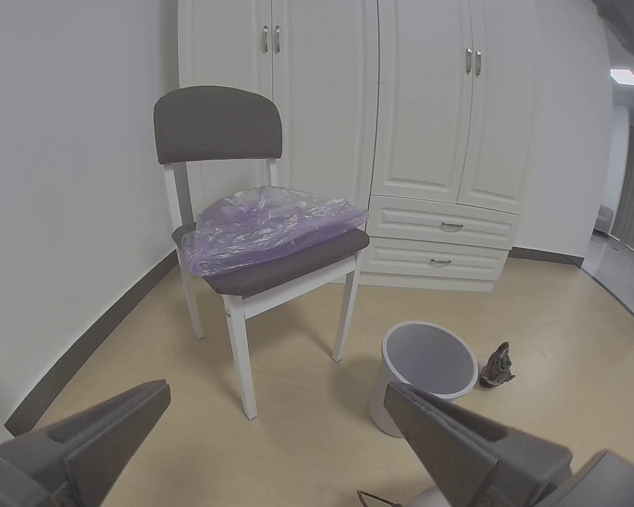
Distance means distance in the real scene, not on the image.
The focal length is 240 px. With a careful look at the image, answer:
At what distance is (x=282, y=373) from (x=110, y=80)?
4.157 ft

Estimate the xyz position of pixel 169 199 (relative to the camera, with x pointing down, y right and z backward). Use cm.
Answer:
(-14.8, -38.0, -54.2)

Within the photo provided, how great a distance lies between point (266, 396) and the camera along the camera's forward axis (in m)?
0.594

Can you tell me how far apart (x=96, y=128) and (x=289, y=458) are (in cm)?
121.9

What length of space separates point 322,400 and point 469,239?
96.6 centimetres

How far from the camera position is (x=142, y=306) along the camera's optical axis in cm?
86.6

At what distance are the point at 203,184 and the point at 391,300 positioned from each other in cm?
100.1

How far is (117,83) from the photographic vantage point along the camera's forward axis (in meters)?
0.628

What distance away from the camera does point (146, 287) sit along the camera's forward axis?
3.092ft

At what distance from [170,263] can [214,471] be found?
3.512ft

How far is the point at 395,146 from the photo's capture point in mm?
903

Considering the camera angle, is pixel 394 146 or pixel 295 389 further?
pixel 394 146

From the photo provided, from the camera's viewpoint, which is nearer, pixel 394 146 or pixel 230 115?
pixel 230 115

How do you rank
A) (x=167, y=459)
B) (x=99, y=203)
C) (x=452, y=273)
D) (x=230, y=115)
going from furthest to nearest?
(x=452, y=273)
(x=99, y=203)
(x=230, y=115)
(x=167, y=459)

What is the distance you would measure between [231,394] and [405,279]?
3.089ft

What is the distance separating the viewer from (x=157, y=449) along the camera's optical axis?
1.267 feet

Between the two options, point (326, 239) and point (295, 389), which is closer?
point (326, 239)

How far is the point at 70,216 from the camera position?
20.60 inches

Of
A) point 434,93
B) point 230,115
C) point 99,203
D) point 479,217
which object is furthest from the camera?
point 479,217

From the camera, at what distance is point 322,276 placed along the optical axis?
50.9 centimetres

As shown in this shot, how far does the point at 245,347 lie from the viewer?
1.372ft

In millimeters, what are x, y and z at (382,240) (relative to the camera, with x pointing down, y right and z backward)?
(-58, 296, -1078)

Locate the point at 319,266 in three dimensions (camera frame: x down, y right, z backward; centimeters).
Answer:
(2.4, 0.5, -45.6)
